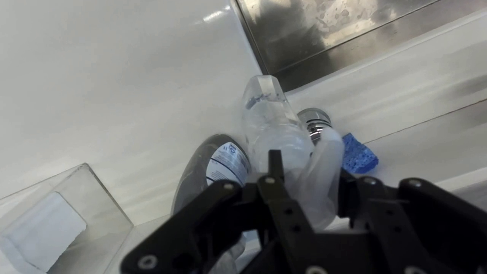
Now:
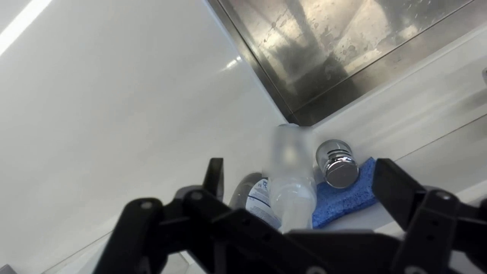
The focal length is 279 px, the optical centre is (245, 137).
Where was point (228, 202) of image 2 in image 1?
[186, 163]
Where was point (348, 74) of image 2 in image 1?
[336, 42]
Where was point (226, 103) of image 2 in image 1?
[197, 46]
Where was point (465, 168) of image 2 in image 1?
[450, 157]
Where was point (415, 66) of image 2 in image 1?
[416, 38]
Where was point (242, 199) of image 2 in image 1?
[203, 161]
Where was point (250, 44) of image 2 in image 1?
out of view
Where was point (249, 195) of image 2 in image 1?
[211, 158]
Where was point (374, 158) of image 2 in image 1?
[353, 134]
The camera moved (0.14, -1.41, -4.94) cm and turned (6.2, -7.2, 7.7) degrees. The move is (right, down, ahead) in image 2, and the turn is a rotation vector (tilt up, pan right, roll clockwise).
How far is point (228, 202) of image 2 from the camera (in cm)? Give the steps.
Same point in image 1: (186, 163)
Lens distortion: small
Without the rotation = (186, 163) rotated by (-6.2, 7.2, -7.7) degrees = (227, 198)
Disparity in y = 198 - 202 = -4 px, too small to triangulate
Depth ≈ 40.4 cm
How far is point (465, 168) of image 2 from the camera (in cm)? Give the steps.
Same point in image 1: (450, 157)
Lens distortion: small
Without the rotation = (450, 157) rotated by (-6.2, 7.2, -7.7) degrees = (515, 158)
Disparity in x = 515 - 465 = 50 px
Pixels from centre = 515 - 245 = 270 px
Depth = (focal length × move right - pixels from centre × move ahead) / disparity = (279 × 0.14 - 270 × (-4.94)) / 50 = (39.06 - (-1333.8)) / 50 = 1372.86 / 50 = 27.5 cm
